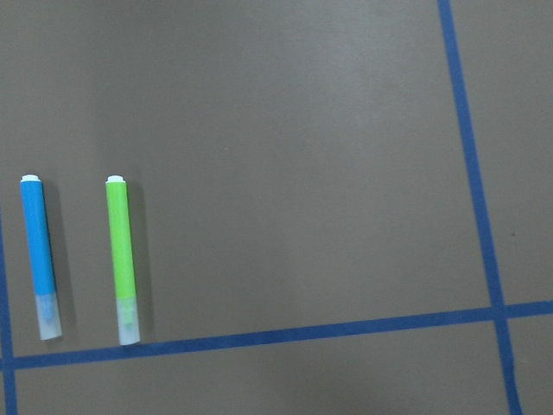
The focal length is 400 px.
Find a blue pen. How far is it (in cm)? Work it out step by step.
Position in the image: (31, 185)
Opposite edges: (29, 175), (51, 338)
Apparent span = √((51 − 29)² + (338 − 175)²) = 164 px
Actual span ≈ 13.3 cm
Distance = focal length × actual span ÷ apparent span = 400 × 13.3 ÷ 164 = 32.4 cm
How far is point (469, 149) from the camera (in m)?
0.32
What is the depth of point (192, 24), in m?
0.34
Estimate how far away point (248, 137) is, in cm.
33.2
